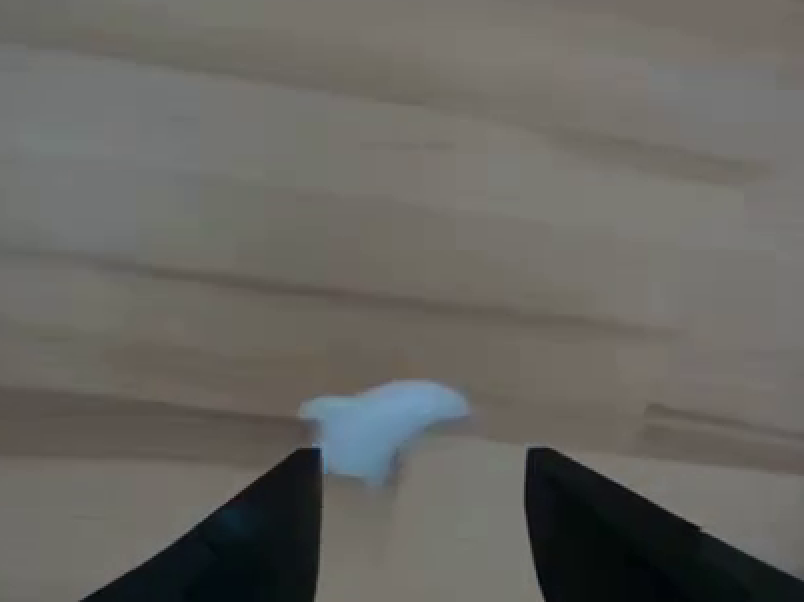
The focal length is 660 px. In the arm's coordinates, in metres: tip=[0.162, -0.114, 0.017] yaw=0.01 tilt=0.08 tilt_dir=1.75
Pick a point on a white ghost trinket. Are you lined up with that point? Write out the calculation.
White ghost trinket: at (385, 423)
Where the gripper would land: (414, 407)
Offset right in the picture ≈ -0.007 m
Offset up in the picture ≈ -0.004 m
Picture right, in the arm's axes = (cos(yaw), sin(yaw)) = (cos(0.01), sin(0.01)) = (1.000, 0.010)
Picture up, in the arm's axes = (-sin(yaw), cos(yaw)) = (-0.010, 1.000)
Move = offset right * picture right + offset up * picture up = -0.007 * (1.000, 0.010) + (-0.004) * (-0.010, 1.000) = (-0.007, -0.004) m
New position = tip + move = (0.162, -0.114) + (-0.007, -0.004) = (0.155, -0.118) m
Distance to move = sqrt((-0.007)^2 + (-0.004)^2) = 0.008 m
Lined up (within 0.02 m)? 0.008 < 0.02, so yes
